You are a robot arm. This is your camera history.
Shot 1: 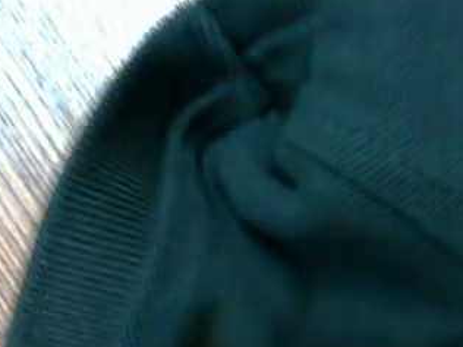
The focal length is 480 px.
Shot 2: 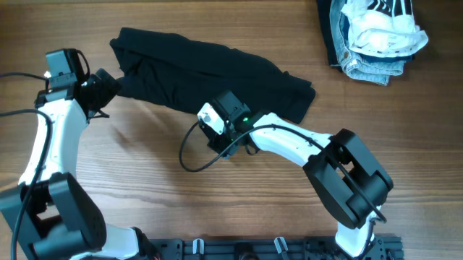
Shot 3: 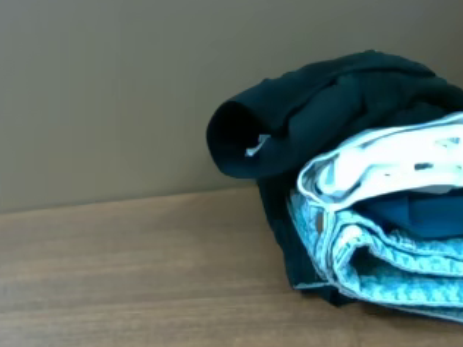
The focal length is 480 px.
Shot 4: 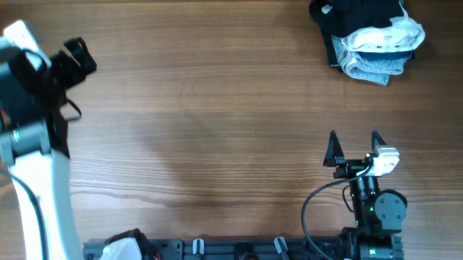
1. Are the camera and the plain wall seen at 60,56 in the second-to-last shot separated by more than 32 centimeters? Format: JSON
{"result": true}
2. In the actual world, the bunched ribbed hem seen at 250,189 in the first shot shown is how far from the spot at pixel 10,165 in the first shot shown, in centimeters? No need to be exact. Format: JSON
{"result_cm": 5}
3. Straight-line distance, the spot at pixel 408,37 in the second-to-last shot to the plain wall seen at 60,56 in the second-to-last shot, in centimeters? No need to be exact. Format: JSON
{"result_cm": 40}
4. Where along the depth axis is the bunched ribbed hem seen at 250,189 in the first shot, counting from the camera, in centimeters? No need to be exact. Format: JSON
{"result_cm": 10}
